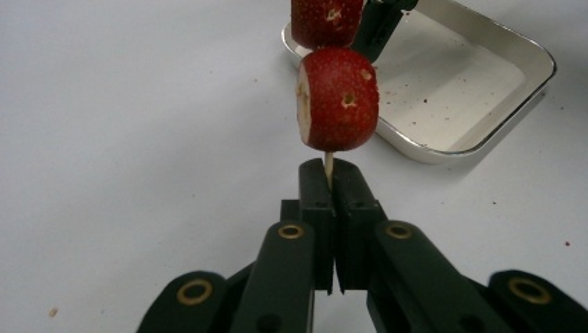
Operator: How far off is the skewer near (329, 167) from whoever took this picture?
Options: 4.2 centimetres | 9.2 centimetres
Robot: 9.2 centimetres
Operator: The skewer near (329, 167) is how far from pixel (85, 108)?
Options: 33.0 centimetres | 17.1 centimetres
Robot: 17.1 centimetres
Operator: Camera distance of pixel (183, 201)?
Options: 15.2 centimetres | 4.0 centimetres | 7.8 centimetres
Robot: 15.2 centimetres
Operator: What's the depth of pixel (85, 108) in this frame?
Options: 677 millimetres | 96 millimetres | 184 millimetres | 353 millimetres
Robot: 184 millimetres
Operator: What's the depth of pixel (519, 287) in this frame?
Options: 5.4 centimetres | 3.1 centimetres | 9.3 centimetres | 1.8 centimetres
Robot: 5.4 centimetres
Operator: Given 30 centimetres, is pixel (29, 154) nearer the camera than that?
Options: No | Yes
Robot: Yes
